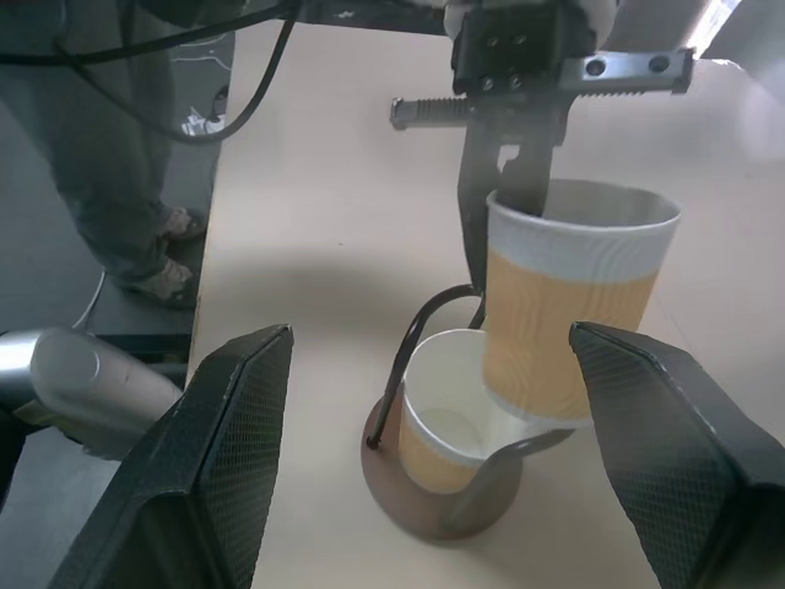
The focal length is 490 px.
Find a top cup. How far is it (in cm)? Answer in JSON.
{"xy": [584, 263], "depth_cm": 15.5}
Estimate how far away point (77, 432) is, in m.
0.443
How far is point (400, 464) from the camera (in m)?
0.304
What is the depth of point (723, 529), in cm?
6.0
